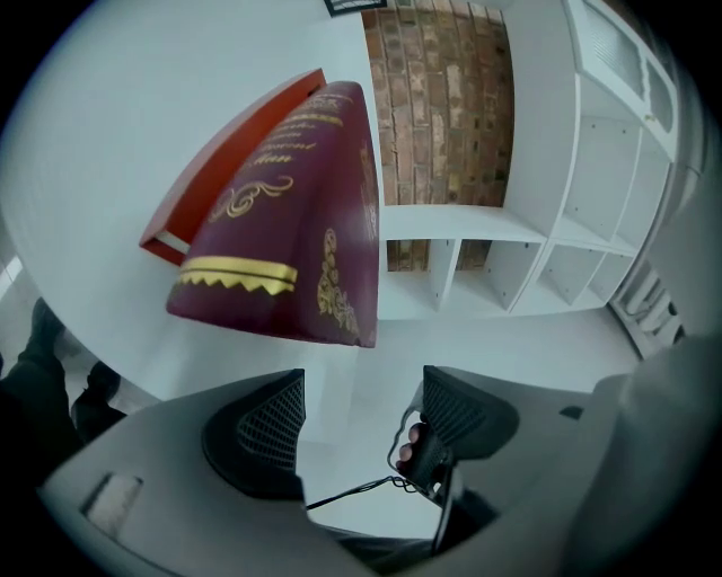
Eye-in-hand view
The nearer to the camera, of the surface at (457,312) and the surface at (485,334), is the surface at (457,312).
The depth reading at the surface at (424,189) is 54 centimeters.
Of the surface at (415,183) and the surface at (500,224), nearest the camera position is the surface at (500,224).
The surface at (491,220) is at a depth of 38 centimeters.
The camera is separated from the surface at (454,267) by 39 centimeters.
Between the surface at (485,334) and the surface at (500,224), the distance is 62 centimeters.
